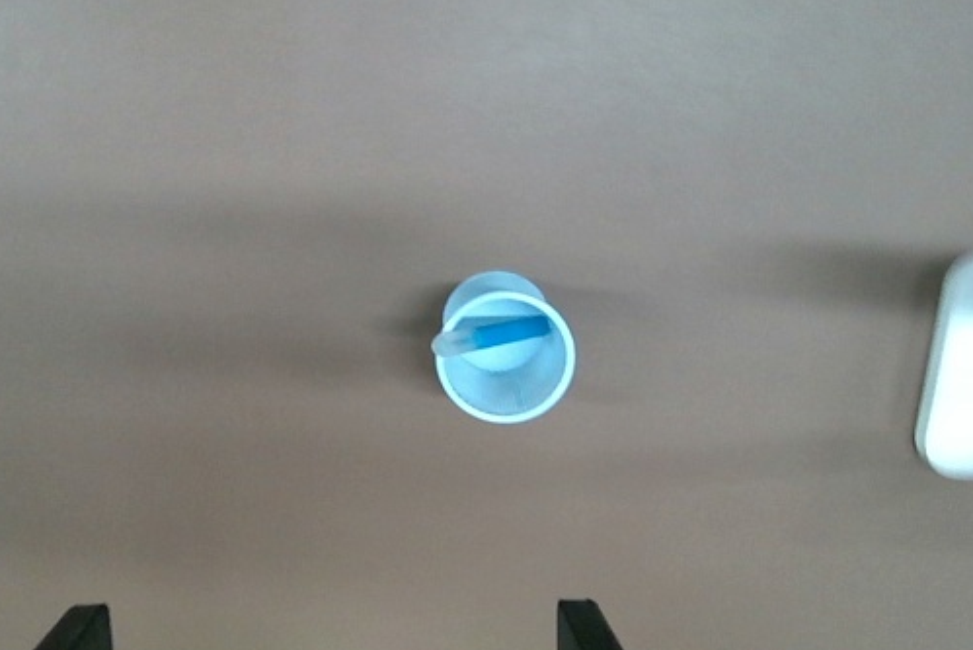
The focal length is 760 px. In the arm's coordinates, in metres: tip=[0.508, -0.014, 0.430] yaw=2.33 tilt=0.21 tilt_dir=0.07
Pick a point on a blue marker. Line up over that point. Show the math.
Blue marker: pixel (478, 334)
Going straight down, the gripper lands at: (439, 263)
Offset right in the picture ≈ 0.031 m
Offset up in the picture ≈ -0.035 m
Picture right, in the arm's axes = (cos(yaw), sin(yaw)) = (cos(2.33), sin(2.33)) = (-0.688, 0.725)
Picture up, in the arm's axes = (-sin(yaw), cos(yaw)) = (-0.725, -0.688)
Move = offset right × picture right + offset up × picture up = 0.031 × (-0.688, 0.725) + (-0.035) × (-0.725, -0.688) = (0.004, 0.047) m
Goal = tip + move = (0.508, -0.014) + (0.004, 0.047) = (0.512, 0.033) m
Distance to move = √(0.004² + 0.047²) = 0.047 m
Lined up before the move (within 0.02 m)? 0.047 ≥ 0.02, so no
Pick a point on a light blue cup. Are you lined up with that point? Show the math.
Light blue cup: pixel (511, 383)
Going straight down, the gripper lands at: (439, 263)
Offset right in the picture ≈ 0.055 m
Offset up in the picture ≈ -0.081 m
Picture right, in the arm's axes = (cos(yaw), sin(yaw)) = (cos(2.33), sin(2.33)) = (-0.688, 0.725)
Picture up, in the arm's axes = (-sin(yaw), cos(yaw)) = (-0.725, -0.688)
Move = offset right × picture right + offset up × picture up = 0.055 × (-0.688, 0.725) + (-0.081) × (-0.725, -0.688) = (0.021, 0.096) m
Goal = tip + move = (0.508, -0.014) + (0.021, 0.096) = (0.529, 0.082) m
Distance to move = √(0.021² + 0.096²) = 0.098 m
Lined up (within 0.02 m)? 0.098 ≥ 0.02, so no
